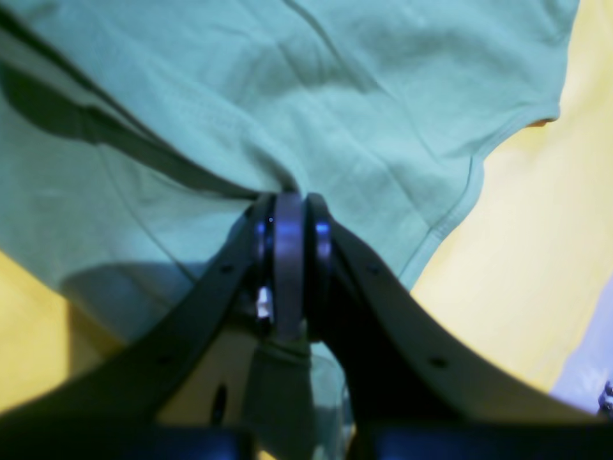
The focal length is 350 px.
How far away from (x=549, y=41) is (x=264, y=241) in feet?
0.734

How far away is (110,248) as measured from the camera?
10.4 centimetres

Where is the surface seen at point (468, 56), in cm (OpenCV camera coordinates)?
(7.7, -8.3, 16.9)

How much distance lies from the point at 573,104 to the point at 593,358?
0.685 feet

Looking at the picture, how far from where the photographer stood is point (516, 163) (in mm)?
226

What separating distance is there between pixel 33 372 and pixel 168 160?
0.080 meters

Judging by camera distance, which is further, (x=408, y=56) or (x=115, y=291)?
(x=408, y=56)

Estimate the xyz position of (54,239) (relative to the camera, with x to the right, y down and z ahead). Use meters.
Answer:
(-0.072, 0.003, 0.098)

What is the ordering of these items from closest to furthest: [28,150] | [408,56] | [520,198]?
[28,150] → [408,56] → [520,198]

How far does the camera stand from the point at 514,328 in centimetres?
24.9

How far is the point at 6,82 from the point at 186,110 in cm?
4.6

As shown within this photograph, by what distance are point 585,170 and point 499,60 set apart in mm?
153

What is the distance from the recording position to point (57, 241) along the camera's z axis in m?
0.098

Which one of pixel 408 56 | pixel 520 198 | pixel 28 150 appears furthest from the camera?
pixel 520 198

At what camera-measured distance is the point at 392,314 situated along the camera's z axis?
68 mm

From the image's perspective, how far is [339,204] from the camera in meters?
0.143

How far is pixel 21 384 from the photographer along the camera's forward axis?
0.107m

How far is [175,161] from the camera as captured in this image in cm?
11.1

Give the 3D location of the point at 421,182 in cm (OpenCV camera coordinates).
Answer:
(5.1, -2.1, 15.8)

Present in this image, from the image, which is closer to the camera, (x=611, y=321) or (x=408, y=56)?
(x=408, y=56)

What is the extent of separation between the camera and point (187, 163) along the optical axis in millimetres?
112

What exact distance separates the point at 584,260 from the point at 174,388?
33.6 centimetres
